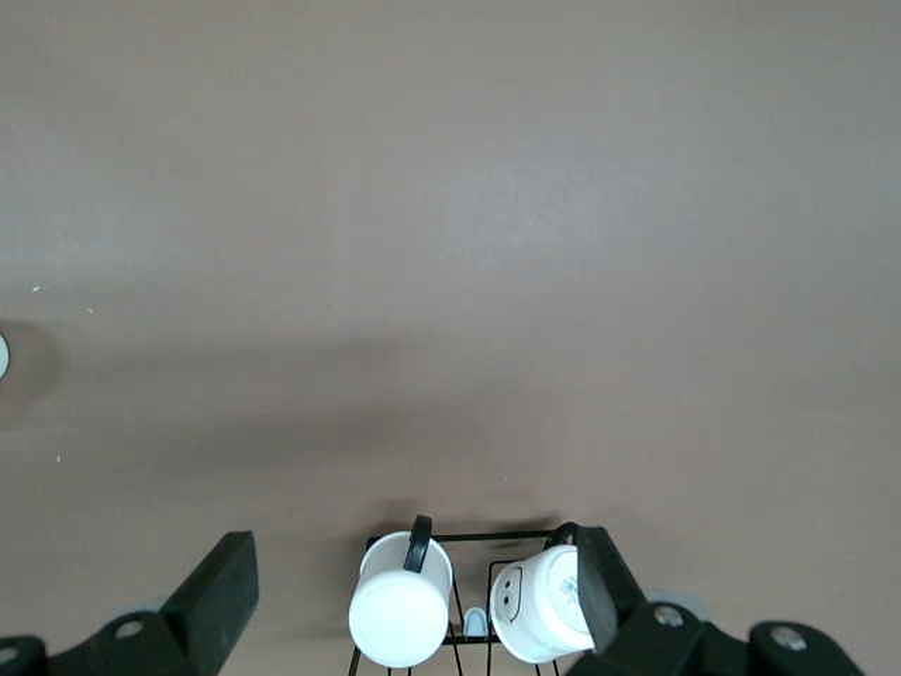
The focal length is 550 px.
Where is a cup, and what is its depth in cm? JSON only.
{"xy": [399, 613], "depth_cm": 46.2}
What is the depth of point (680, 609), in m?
0.105
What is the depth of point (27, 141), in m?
0.550
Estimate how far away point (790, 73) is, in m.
0.553
